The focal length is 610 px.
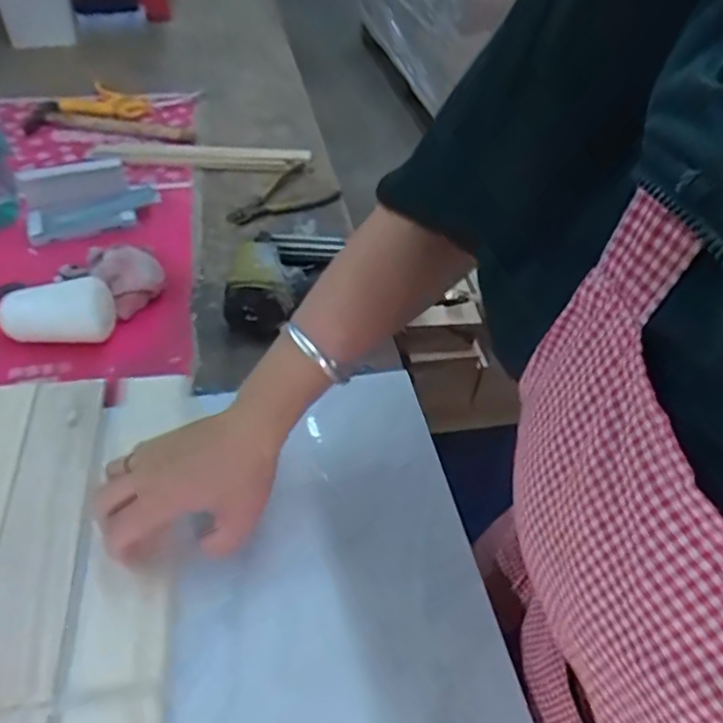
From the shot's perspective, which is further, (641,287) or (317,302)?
(317,302)

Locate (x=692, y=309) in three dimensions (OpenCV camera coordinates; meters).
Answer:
(0.099, -0.016, 0.183)

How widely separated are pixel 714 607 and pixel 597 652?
5.2 cm

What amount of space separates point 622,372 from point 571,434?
3.4cm

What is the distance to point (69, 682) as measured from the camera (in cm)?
39.8

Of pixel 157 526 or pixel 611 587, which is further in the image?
pixel 157 526

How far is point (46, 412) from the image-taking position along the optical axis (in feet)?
1.750

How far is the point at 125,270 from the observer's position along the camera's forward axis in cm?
65.2

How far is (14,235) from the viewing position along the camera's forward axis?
734mm

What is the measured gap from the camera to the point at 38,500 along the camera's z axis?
486mm

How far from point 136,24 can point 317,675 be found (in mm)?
1223

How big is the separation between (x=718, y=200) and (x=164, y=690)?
1.343ft

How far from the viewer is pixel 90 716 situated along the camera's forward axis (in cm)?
38.5

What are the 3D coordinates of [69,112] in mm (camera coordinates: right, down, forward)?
(-444, -379, 927)

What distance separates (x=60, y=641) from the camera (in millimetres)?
413

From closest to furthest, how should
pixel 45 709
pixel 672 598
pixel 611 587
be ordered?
pixel 672 598
pixel 611 587
pixel 45 709

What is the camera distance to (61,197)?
74.9 centimetres

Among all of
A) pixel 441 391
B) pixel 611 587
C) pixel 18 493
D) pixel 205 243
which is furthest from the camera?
pixel 441 391

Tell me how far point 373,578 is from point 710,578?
32.0 centimetres

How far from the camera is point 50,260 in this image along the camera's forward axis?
0.762 m

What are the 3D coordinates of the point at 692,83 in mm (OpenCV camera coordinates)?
(91, -77, 168)

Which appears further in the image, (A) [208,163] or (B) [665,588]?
(A) [208,163]

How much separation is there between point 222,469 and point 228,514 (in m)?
0.034
